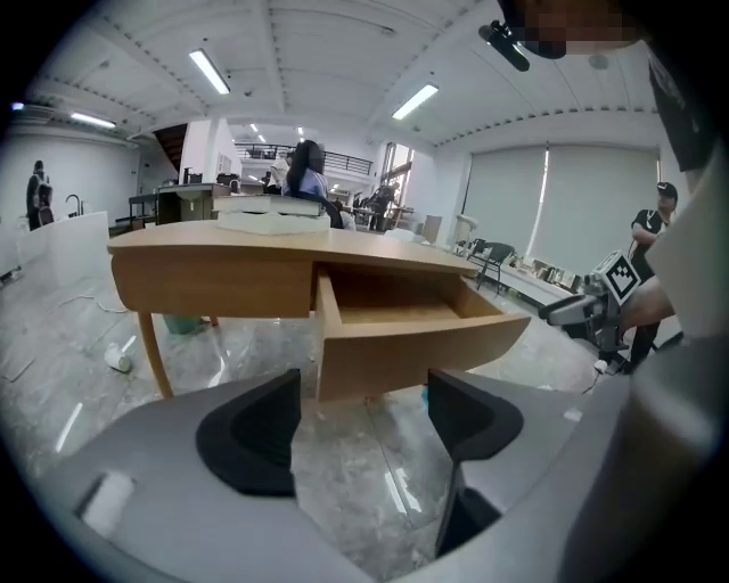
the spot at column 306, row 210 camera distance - 38.9 cm
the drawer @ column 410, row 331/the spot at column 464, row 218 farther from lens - The spot at column 464, row 218
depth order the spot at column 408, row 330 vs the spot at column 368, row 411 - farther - The spot at column 368, row 411
